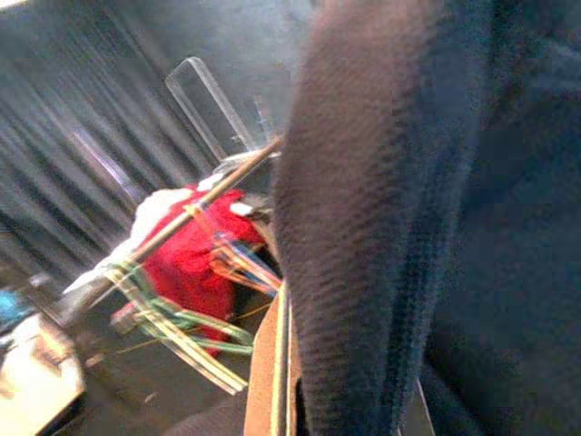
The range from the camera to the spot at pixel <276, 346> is 0.07m.
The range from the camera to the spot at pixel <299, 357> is 0.07m.
